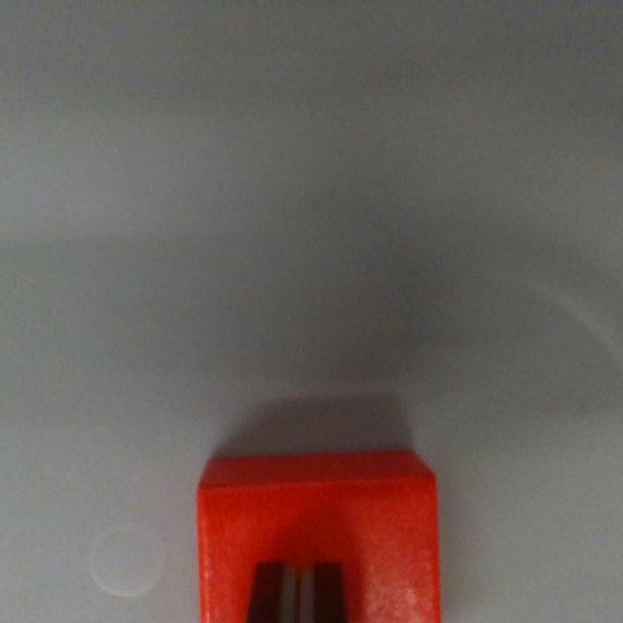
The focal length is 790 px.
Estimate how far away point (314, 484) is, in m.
0.15
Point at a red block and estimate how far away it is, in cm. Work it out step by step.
Position in the image: (361, 509)
Opposite edges: (199, 537), (436, 537)
Span in the image = 436 − 199 = 237 px
True span ≈ 4.5 cm
Depth = focal length × true span / span in the image = 790 × 4.5 / 237 = 15.0 cm
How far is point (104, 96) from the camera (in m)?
0.16
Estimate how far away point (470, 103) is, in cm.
16.3
